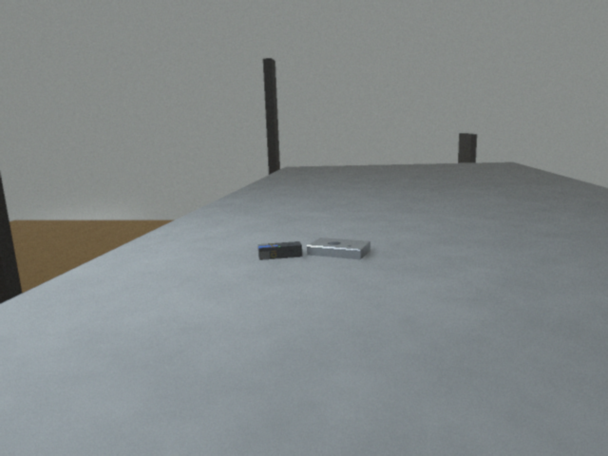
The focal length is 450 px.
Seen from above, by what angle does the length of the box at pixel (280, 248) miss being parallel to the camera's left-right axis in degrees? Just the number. 9
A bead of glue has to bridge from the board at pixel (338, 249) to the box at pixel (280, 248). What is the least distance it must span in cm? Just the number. 0.7
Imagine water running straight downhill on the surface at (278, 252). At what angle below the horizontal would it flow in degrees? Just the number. 89
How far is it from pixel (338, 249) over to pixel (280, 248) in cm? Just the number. 6.9
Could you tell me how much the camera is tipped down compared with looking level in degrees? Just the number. 13
